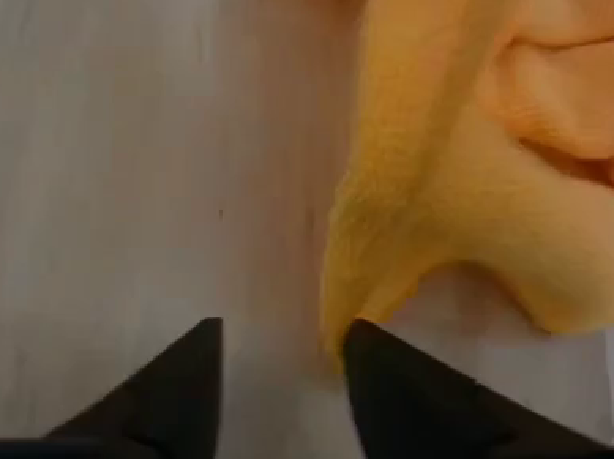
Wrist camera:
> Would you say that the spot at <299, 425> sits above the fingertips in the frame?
no
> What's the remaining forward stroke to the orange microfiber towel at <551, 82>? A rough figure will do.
4 cm
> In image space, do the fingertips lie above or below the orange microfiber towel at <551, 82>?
below
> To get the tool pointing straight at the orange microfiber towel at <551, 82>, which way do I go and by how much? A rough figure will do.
right 7 cm, up 5 cm
